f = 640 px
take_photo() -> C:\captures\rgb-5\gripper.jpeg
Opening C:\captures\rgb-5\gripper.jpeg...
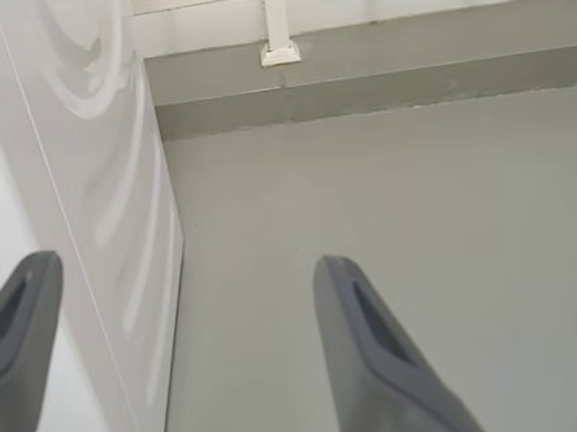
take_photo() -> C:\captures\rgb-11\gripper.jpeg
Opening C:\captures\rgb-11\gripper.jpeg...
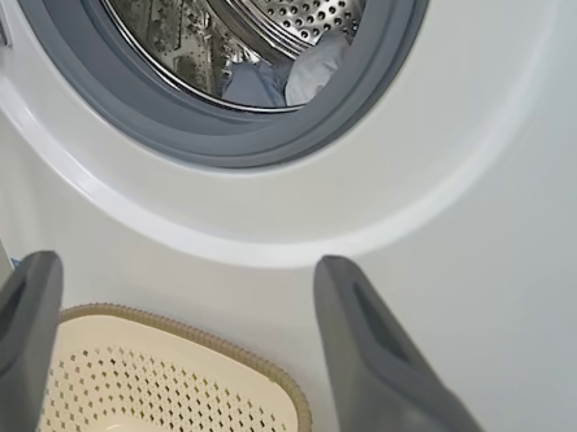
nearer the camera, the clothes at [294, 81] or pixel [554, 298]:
pixel [554, 298]
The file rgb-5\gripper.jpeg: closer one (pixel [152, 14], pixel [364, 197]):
pixel [364, 197]
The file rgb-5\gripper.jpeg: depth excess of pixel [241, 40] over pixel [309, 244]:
27 cm
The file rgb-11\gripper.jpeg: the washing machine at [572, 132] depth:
33 cm
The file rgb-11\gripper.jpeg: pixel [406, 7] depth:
34 cm
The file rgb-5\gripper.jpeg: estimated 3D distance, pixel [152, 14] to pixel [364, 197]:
49 cm
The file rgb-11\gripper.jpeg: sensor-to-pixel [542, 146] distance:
34 cm
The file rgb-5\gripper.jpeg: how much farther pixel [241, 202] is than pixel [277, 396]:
28 cm
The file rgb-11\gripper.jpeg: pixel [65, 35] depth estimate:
47 cm
